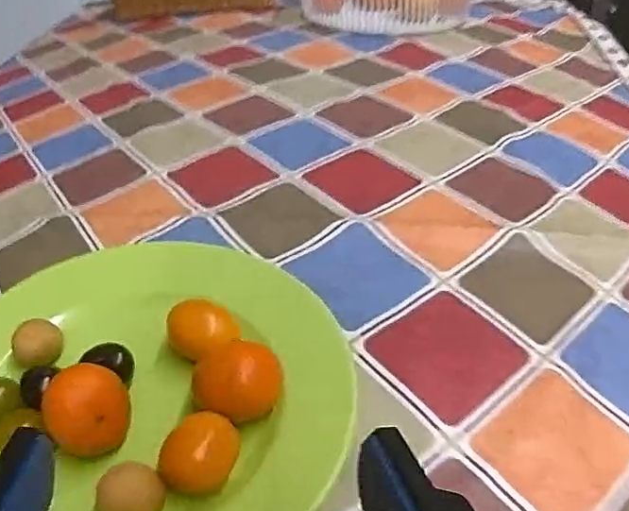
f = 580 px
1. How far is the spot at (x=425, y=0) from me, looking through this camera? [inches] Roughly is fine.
The depth is 27 inches.
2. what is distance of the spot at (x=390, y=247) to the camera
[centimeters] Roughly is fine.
It's 36 centimeters away.
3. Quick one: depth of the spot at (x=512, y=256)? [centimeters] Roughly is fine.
35 centimeters.
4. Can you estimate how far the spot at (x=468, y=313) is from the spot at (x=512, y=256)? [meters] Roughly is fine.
Approximately 0.06 meters.
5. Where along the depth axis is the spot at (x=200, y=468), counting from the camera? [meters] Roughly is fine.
0.22 meters, roughly.
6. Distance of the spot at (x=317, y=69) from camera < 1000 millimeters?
Yes
